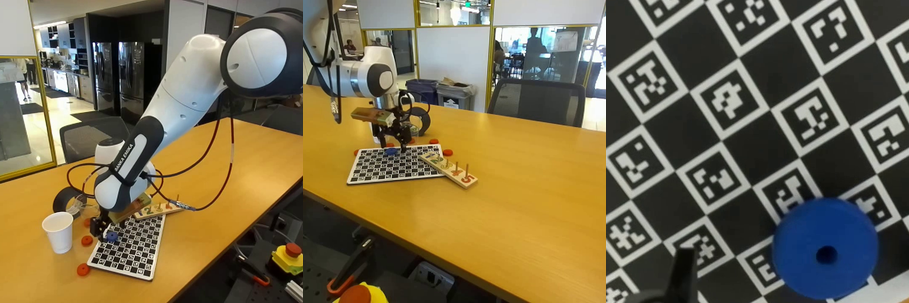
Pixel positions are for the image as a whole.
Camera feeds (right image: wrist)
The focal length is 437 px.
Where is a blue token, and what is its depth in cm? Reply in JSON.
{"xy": [825, 222], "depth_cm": 15.2}
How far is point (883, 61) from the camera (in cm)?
14.4
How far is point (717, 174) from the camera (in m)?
0.157
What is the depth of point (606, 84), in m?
0.148
